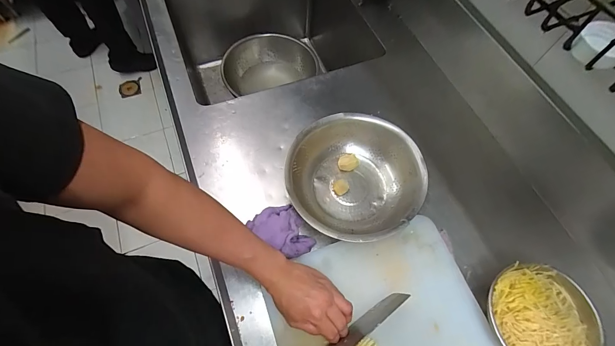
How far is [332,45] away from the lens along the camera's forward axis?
1.387 metres

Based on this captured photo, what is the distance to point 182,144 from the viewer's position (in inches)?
26.65

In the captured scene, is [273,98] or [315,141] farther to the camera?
[273,98]

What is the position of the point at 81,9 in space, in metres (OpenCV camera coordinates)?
(-1.194, -0.863, 1.615)

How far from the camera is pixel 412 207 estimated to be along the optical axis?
546 mm

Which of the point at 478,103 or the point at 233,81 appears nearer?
the point at 478,103

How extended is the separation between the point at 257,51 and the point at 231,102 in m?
0.482

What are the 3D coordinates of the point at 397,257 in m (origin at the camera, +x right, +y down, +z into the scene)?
(0.167, 0.157, 0.568)

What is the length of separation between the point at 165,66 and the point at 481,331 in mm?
877

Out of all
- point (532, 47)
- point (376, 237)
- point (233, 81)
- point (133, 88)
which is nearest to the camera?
point (376, 237)

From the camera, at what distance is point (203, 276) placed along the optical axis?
645 mm

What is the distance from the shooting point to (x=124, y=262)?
33.3 cm

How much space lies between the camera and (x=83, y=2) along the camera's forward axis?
1.574 metres

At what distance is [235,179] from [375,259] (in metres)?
0.326

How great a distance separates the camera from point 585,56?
0.256 metres

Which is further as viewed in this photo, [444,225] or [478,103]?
[478,103]

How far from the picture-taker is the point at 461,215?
589mm

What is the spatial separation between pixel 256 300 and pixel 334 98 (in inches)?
19.54

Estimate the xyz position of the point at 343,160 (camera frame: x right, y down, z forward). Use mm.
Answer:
(75, -27, 630)

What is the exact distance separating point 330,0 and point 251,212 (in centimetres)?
87.5

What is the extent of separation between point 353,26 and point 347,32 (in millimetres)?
38

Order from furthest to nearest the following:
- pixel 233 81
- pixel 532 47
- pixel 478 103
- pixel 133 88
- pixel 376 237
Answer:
pixel 133 88, pixel 233 81, pixel 478 103, pixel 532 47, pixel 376 237

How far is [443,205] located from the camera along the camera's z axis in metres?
0.604
